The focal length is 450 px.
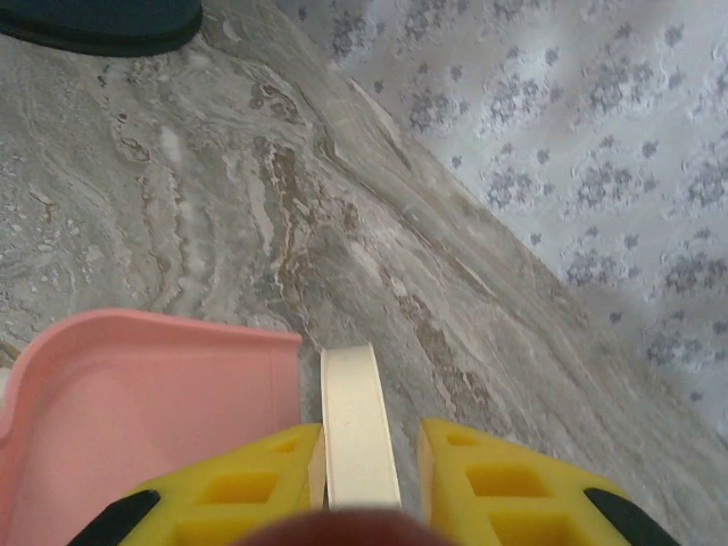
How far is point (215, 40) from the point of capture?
394 mm

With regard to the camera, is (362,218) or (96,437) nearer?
(96,437)

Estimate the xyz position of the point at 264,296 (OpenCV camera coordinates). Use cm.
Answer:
(-6.1, 1.4, 27.0)

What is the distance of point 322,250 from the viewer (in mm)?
317

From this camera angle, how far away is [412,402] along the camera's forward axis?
0.283 meters

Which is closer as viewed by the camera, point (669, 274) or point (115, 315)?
point (115, 315)

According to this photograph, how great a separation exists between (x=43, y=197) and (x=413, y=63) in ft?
1.147

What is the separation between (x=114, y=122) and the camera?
28.4 cm

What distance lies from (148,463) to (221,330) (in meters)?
0.065

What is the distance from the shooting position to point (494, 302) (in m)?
0.389

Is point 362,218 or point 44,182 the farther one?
point 362,218

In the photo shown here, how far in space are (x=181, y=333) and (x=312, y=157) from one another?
208 mm

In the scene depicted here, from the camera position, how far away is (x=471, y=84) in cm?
42.8

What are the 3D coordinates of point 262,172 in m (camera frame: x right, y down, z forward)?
(-0.077, -0.075, 0.329)

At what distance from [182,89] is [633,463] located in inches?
18.41

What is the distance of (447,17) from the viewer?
41.1 cm

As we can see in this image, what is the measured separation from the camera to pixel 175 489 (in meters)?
0.066
